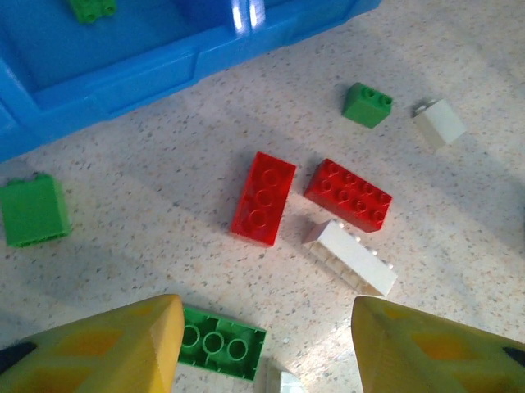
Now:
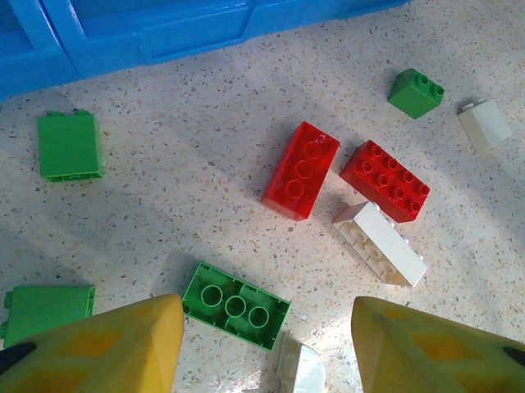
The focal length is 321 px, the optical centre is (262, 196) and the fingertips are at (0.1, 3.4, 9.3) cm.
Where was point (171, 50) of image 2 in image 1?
[125, 103]
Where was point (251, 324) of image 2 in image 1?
[231, 358]
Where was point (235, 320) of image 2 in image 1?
[215, 356]
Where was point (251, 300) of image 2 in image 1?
[230, 332]
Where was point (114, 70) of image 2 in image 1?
[72, 132]
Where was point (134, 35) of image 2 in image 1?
[85, 99]
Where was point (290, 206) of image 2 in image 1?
[256, 235]
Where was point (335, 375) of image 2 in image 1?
[323, 392]
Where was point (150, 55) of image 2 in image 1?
[105, 111]
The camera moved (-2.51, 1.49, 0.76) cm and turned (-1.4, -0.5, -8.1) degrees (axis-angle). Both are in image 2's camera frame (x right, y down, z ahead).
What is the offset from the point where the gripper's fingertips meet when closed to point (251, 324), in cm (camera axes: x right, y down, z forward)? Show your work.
Same point in image 1: (231, 358)
Lens distortion: small
With the camera's turn undone = (231, 358) rotated by (1.4, 0.5, 8.1) degrees = (212, 342)
Parallax in x = 212 - 251 = -39 px
Pixels from centre = 212 - 262 = -50 px
Depth = (focal length × move right - pixels from centre × move ahead) / parallax = (321 × (-2.51) - (-50) × 0.76) / (-39) = (-805.71 - (-38)) / (-39) = -767.71 / (-39) = 19.7 cm
Right of the camera = (x - centre x) × depth / focal length = (251 - 262) × 19.7 / 321 = -0.7 cm
Down from the camera = (y - centre y) × depth / focal length = (324 - 196) × 19.7 / 321 = 7.9 cm
From the fingertips = (right, down, depth) - fingertips = (-0.7, 7.9, 19.7) - (0.1, 3.4, 9.3) = (-0.8, 4.5, 10.4) cm
Between the fingers? no
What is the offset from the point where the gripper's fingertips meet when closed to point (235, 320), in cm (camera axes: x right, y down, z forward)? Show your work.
Same point in image 1: (215, 356)
Lens distortion: small
With the camera's turn undone = (215, 356) rotated by (1.4, 0.5, 8.1) degrees = (197, 338)
Parallax in x = 197 - 235 = -38 px
Pixels from centre = 197 - 262 = -65 px
Depth = (focal length × move right - pixels from centre × move ahead) / parallax = (321 × (-2.51) - (-65) × 0.76) / (-38) = (-805.71 - (-49.4)) / (-38) = -756.31 / (-38) = 19.9 cm
Right of the camera = (x - centre x) × depth / focal length = (235 - 262) × 19.9 / 321 = -1.7 cm
Down from the camera = (y - centre y) × depth / focal length = (320 - 196) × 19.9 / 321 = 7.7 cm
From the fingertips = (right, down, depth) - fingertips = (-1.7, 7.7, 19.9) - (0.1, 3.4, 9.3) = (-1.8, 4.3, 10.6) cm
Between the fingers? no
